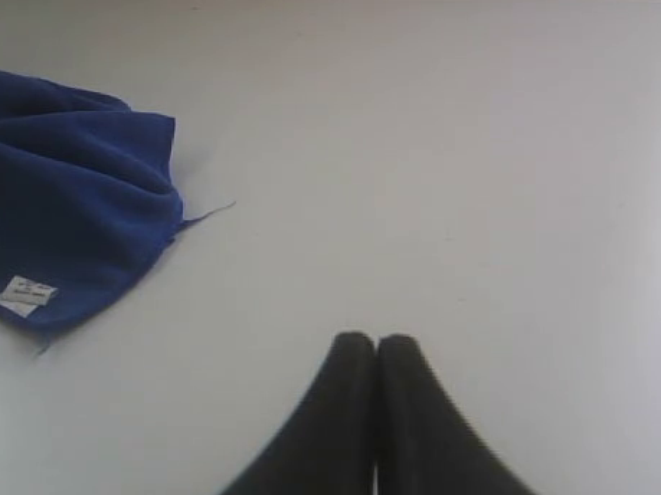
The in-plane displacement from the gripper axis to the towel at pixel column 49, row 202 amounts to 0.166 m to the left and 0.061 m down.
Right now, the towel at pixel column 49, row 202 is 0.308 m from the gripper tips.
